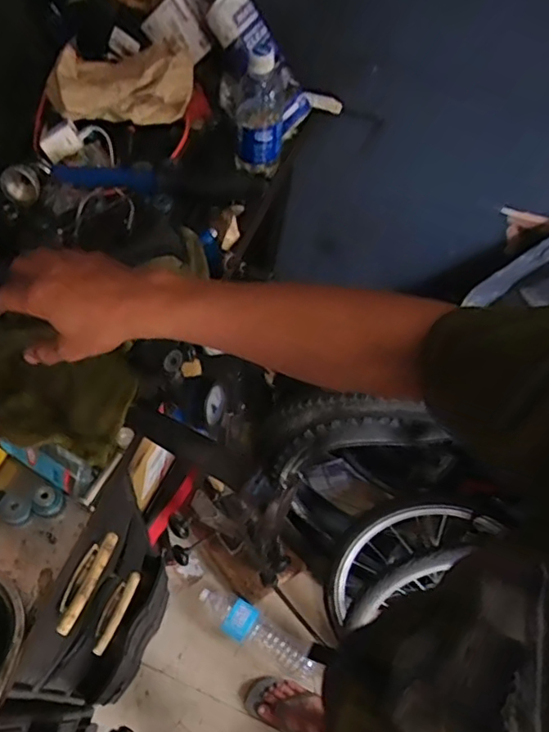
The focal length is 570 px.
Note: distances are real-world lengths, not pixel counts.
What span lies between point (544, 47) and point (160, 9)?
1.546 ft

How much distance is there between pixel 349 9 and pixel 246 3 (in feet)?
0.42

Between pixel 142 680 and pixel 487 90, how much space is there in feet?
4.10

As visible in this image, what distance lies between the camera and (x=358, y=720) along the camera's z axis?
496mm

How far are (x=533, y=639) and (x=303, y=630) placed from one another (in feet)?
3.72

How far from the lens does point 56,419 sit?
608 millimetres

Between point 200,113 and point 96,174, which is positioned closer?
point 96,174

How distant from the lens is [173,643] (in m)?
1.26

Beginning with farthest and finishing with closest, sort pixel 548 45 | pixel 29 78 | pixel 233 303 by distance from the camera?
pixel 29 78
pixel 548 45
pixel 233 303

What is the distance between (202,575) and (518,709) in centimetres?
120.7

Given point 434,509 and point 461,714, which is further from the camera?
point 434,509

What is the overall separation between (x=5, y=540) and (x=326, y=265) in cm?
83.8

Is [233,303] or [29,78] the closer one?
[233,303]

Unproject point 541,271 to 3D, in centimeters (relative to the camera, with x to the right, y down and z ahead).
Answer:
(39.6, -12.4, 102.0)

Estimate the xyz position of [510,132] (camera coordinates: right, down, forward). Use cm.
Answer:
(29.5, -28.6, 90.2)

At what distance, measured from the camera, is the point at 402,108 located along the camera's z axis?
37.61 inches

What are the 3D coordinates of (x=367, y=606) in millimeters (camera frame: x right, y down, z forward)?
(194, 515, 1181)

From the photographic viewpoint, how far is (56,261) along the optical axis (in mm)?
492

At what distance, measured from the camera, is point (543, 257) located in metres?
1.01

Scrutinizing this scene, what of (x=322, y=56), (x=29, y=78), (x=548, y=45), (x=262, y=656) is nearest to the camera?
(x=548, y=45)

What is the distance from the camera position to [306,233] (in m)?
1.17

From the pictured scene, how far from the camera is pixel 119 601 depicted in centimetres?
82.8

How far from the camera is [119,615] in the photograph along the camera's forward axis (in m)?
0.82
